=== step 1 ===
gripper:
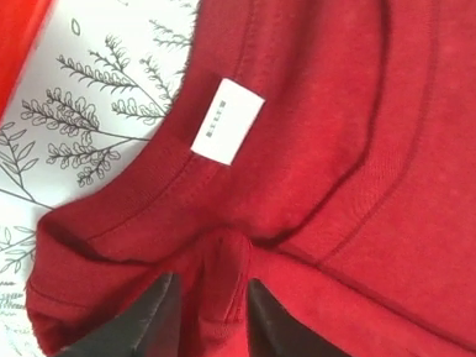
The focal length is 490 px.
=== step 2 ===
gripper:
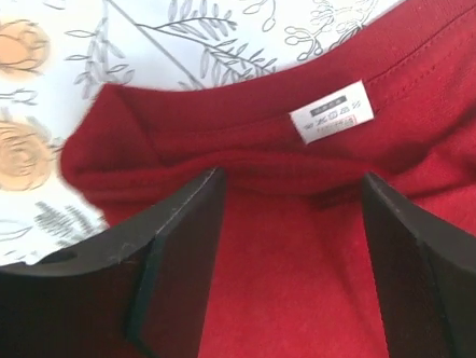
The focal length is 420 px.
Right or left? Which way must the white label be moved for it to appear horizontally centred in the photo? left
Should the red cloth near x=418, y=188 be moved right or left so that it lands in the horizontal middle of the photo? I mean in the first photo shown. left
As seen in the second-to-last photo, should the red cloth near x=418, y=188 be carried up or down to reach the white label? up
